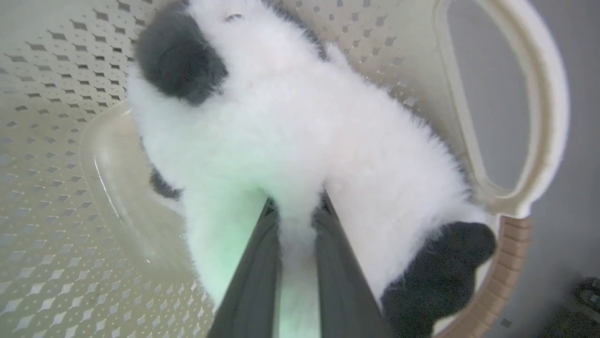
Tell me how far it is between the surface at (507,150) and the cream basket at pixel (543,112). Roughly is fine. ~28 cm
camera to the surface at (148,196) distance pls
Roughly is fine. ~21 cm
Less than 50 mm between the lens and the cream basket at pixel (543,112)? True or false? false
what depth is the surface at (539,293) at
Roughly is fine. ~32 cm
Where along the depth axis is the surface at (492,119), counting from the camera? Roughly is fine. ~28 cm
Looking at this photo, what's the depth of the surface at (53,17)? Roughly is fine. ~13 cm
